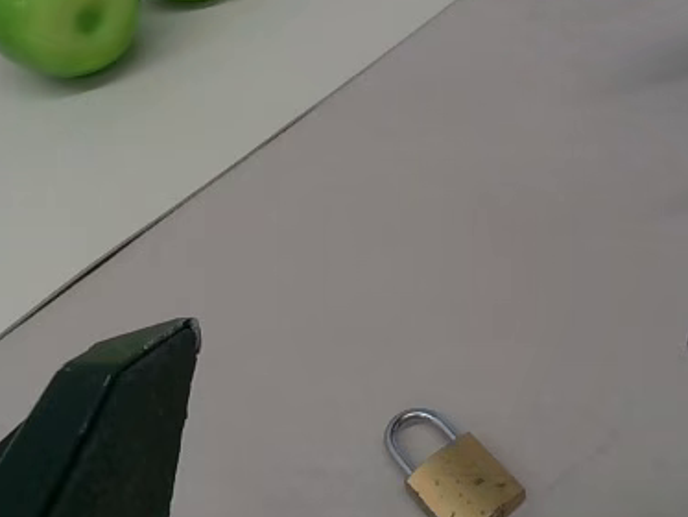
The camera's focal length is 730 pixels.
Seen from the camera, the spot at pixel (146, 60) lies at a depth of 35.6 centimeters.
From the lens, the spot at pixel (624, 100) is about 29.1 centimeters away.
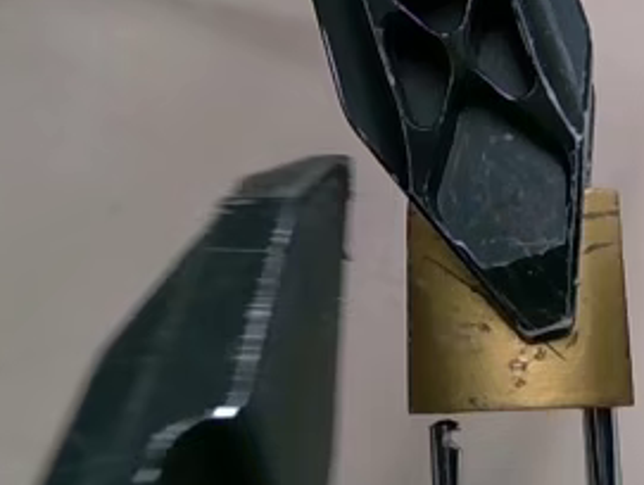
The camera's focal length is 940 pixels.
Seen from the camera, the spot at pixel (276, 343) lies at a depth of 7.0 centimeters.
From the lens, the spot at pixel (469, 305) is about 10.7 centimeters away.
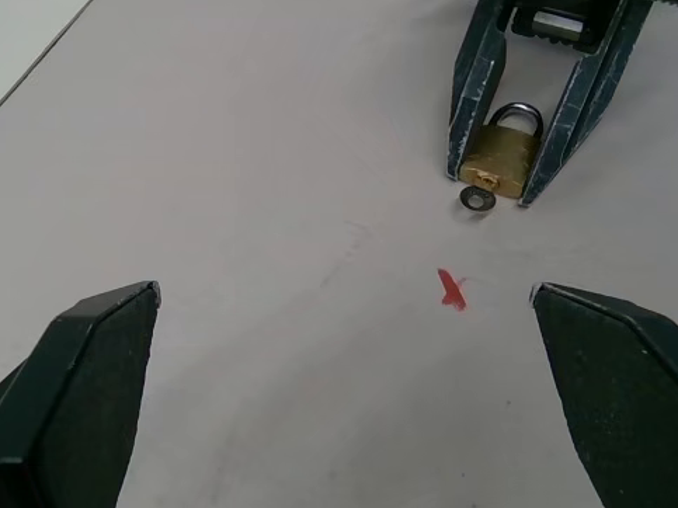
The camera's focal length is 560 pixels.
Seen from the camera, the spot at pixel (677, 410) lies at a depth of 7.0 centimeters.
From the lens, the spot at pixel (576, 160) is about 20.2 centimeters away.
